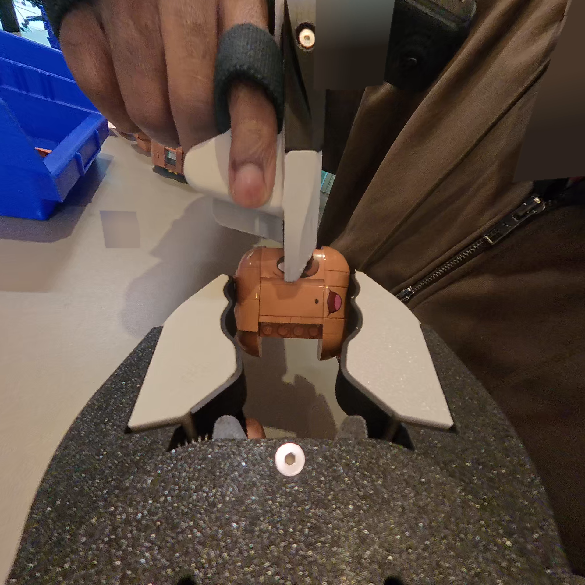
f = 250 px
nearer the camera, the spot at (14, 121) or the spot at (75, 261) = the spot at (14, 121)
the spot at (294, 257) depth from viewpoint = 11 cm
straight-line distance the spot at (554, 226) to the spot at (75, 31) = 26 cm
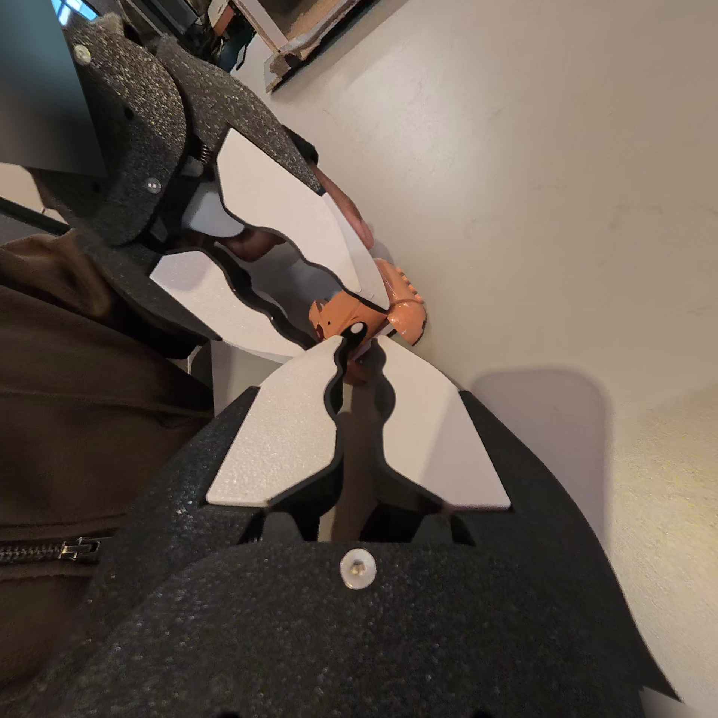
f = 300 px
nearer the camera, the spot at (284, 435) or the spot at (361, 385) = the spot at (284, 435)
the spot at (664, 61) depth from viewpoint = 13 cm
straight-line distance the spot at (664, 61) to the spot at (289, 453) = 21 cm
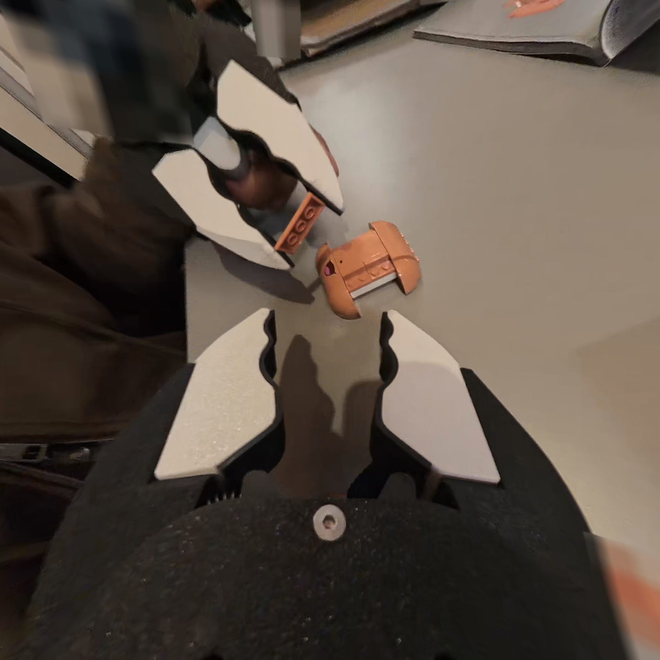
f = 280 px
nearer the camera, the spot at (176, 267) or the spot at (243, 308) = the spot at (243, 308)
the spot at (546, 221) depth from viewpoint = 17 cm
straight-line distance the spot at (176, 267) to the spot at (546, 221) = 34 cm
